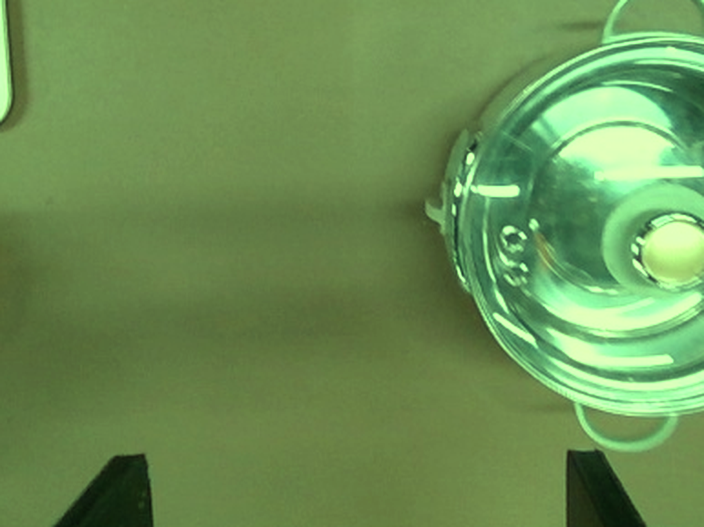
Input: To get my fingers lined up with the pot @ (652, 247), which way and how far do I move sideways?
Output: right 6.0 inches
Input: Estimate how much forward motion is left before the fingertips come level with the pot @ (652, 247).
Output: 9.2 inches
